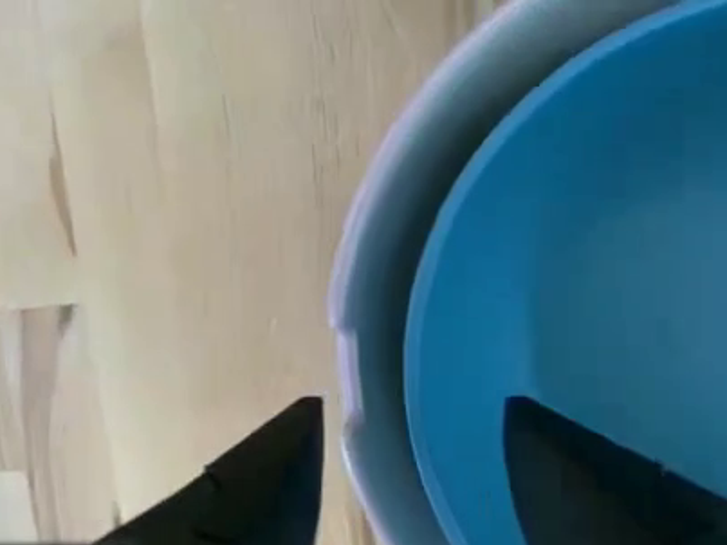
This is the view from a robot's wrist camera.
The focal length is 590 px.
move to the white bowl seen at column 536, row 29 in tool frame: right: 0.026 metres, up: 0.071 metres, forward: 0.041 metres
